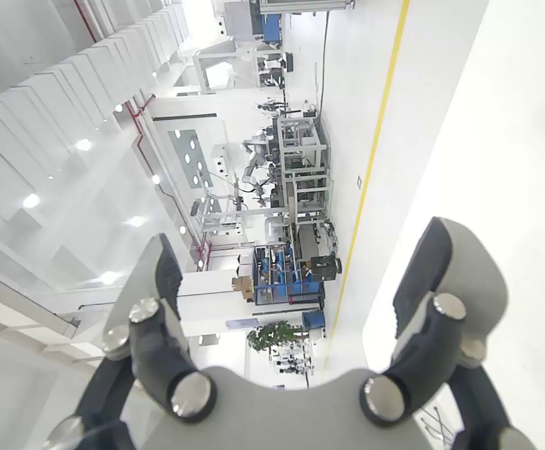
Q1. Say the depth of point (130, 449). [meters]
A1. 0.071 meters

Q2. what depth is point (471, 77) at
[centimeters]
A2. 29.8 centimeters

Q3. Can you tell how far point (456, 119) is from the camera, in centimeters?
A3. 32.4 centimeters

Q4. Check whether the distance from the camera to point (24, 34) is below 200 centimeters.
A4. no

